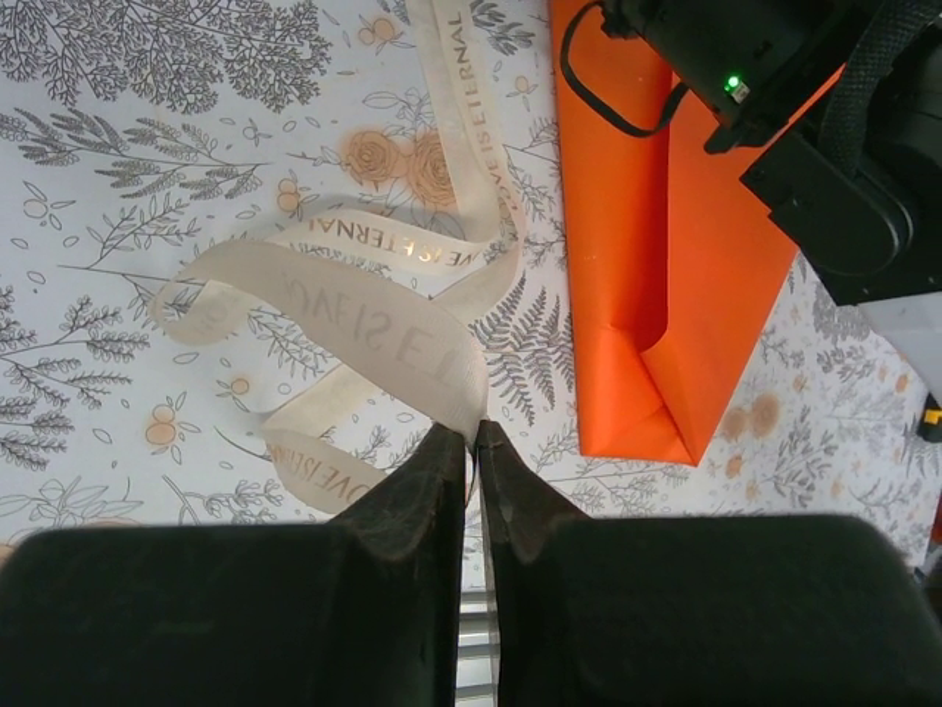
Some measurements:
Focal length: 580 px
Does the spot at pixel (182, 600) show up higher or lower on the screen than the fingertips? lower
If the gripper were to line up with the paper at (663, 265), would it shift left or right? right
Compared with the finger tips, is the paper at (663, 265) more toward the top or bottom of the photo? top
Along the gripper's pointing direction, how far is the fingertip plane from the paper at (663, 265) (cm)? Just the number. 19.1
